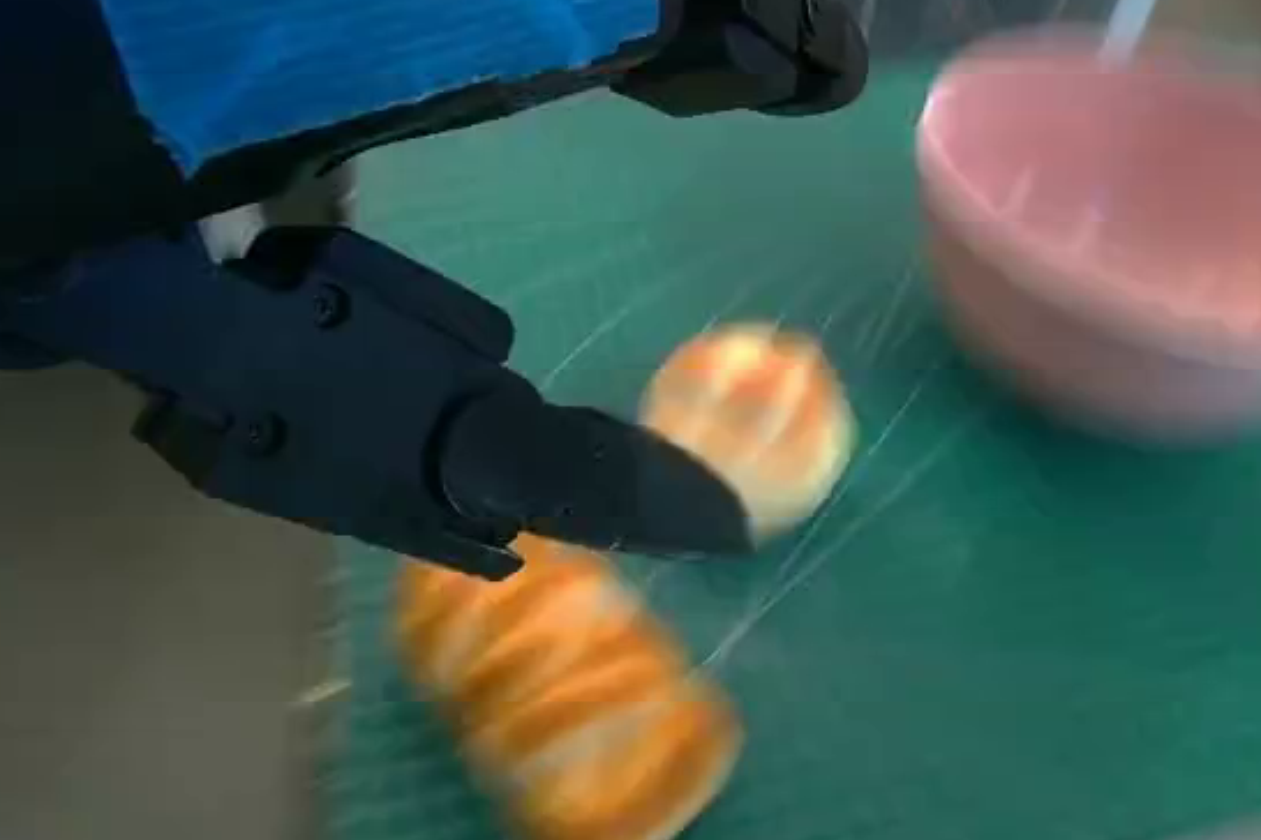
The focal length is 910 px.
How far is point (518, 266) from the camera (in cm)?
42.7
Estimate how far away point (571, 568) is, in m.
0.275
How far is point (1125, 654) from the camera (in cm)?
30.0
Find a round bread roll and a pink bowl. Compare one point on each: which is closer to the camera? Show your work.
Round bread roll: at (747, 398), depth ≈ 31.2 cm
Pink bowl: at (1179, 243), depth ≈ 41.2 cm
Depths: 31.2 < 41.2
Closer to the camera: round bread roll
